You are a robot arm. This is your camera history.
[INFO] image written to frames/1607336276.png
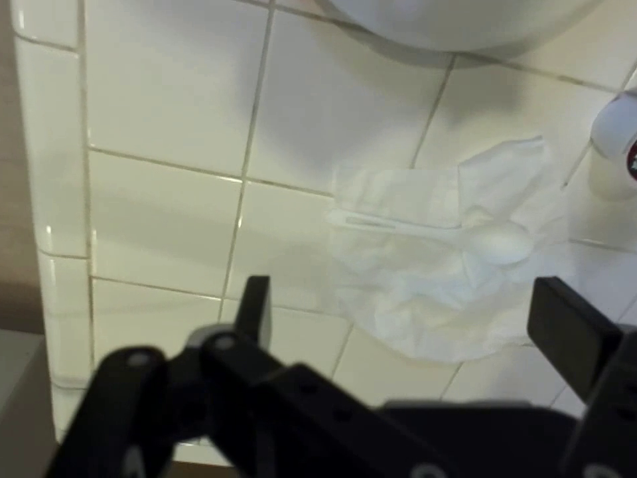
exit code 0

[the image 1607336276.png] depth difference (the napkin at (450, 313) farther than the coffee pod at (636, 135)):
122 millimetres
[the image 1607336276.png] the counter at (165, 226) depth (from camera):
353 millimetres
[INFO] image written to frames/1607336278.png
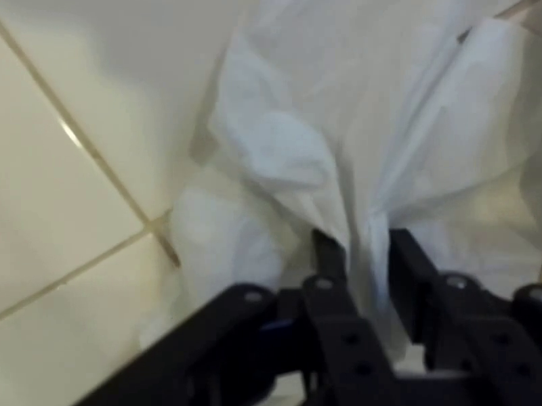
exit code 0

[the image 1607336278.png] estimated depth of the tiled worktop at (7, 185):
164 millimetres
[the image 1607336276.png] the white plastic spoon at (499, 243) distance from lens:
365 millimetres
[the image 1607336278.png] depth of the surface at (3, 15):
147 millimetres
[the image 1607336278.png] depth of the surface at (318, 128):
149 millimetres
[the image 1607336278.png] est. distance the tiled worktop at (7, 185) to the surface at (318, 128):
104 millimetres
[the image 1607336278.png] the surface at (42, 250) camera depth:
173 millimetres
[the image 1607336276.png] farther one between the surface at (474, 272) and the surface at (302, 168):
the surface at (474, 272)
